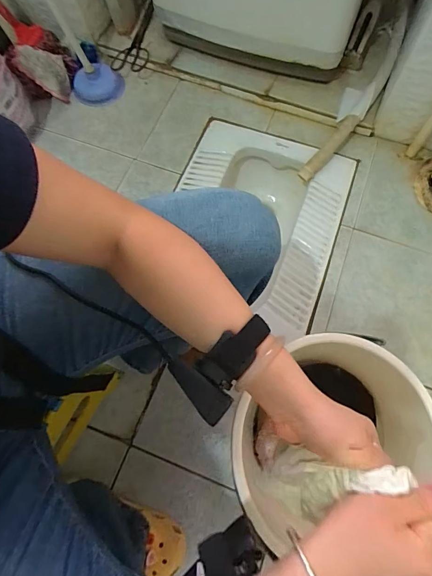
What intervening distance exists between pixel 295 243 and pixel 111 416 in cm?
53.6

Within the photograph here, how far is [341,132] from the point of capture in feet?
2.571

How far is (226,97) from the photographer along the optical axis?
36.17 inches

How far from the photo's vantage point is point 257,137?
89.8 centimetres

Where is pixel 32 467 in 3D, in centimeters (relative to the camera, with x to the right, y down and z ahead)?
(-20.9, 20.2, 46.5)

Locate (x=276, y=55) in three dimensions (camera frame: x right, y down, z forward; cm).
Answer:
(16.2, -61.7, 81.4)

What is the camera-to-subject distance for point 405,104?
731mm

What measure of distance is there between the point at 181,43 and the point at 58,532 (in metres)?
1.076

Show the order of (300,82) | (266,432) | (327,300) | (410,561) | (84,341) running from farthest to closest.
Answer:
1. (300,82)
2. (327,300)
3. (266,432)
4. (84,341)
5. (410,561)

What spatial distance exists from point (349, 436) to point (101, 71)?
104.0cm

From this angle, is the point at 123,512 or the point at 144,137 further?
the point at 144,137

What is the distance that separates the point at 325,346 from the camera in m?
0.555

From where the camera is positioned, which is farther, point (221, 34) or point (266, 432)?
point (221, 34)

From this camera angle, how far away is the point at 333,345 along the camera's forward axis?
546 mm

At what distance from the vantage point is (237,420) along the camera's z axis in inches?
20.97

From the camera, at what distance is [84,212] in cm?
28.2

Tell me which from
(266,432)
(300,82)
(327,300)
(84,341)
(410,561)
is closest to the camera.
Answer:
(410,561)

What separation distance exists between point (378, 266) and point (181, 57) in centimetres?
79.8

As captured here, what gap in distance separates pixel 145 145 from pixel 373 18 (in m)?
0.712

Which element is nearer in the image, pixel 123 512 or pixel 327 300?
pixel 123 512

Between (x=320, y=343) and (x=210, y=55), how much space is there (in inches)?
33.90

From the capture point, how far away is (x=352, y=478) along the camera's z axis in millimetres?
307

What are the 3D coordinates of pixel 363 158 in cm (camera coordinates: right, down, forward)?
(39.9, -35.2, 84.6)
